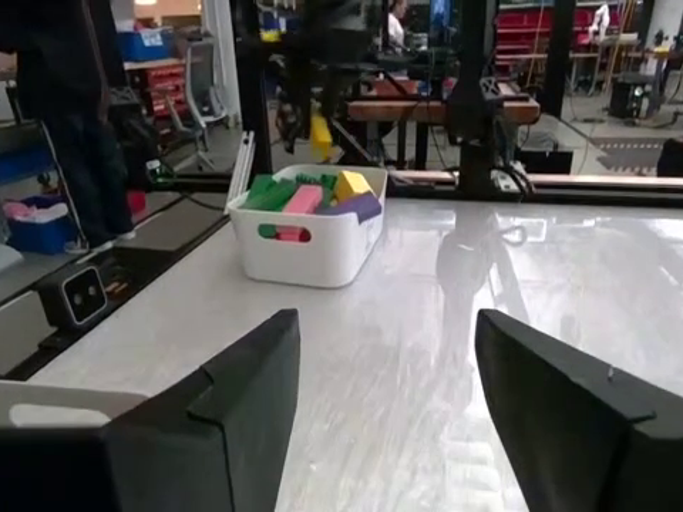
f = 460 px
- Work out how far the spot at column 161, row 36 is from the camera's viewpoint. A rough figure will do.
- 390 centimeters
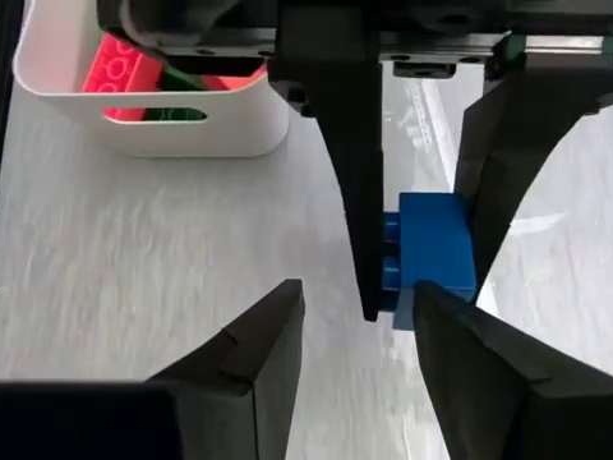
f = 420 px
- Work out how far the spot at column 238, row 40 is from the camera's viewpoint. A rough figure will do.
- 12 centimeters
